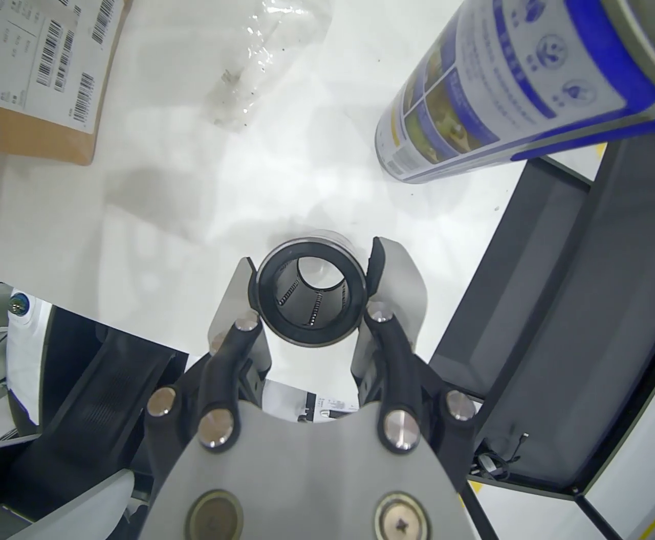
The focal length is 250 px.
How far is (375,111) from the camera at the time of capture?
0.585 feet

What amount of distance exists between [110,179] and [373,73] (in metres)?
0.22

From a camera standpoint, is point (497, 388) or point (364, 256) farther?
point (497, 388)

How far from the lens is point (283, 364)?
8.72 inches

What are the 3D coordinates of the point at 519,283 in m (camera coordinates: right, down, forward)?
(0.652, 0.078, 0.752)

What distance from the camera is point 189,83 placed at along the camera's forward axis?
177 mm

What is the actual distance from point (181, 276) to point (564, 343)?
0.64 m

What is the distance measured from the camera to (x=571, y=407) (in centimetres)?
44.9

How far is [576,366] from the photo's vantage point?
1.422ft

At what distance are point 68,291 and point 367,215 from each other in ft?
0.90

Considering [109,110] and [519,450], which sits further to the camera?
[519,450]

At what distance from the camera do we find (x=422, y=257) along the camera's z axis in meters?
0.20

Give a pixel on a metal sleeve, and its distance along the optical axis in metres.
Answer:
(307,338), 0.107 metres

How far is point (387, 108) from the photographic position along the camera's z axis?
0.17 metres

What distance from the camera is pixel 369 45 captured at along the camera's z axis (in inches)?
6.65

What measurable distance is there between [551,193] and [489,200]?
81.9 centimetres

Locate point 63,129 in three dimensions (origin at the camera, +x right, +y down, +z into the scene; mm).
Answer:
(-178, -91, 157)
